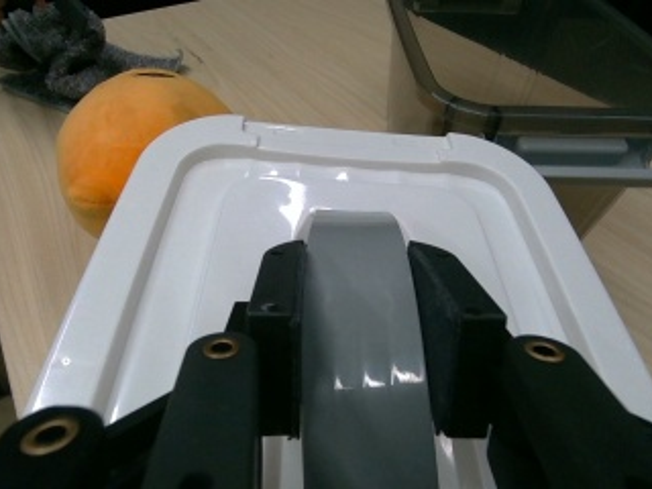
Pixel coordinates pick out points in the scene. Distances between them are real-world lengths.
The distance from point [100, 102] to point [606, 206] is 12.8 inches.
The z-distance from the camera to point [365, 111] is 18.4 inches.
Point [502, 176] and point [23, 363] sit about 10.9 inches from each other.
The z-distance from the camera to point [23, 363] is 10.0 inches.
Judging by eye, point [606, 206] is 11.5 inches from the camera.
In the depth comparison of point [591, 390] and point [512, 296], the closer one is point [591, 390].
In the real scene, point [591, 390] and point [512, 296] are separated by 3.6 inches, point to point.
